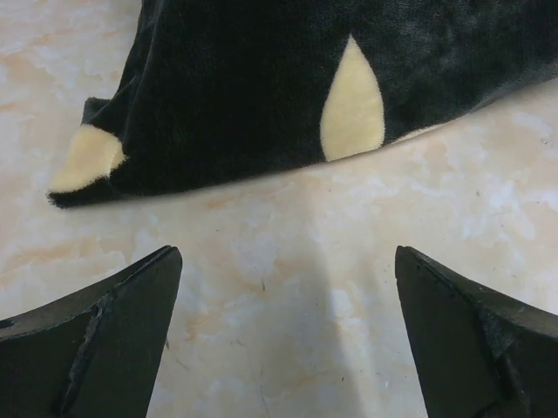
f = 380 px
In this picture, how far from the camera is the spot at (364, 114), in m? ~0.209 metres.
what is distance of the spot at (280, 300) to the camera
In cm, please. ~19.7 centimetres.
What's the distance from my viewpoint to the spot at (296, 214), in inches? ~8.7 inches.
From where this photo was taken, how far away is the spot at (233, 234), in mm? ~216 millimetres.
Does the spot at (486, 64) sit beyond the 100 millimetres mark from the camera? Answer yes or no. Yes.
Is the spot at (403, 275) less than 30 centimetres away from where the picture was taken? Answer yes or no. Yes.
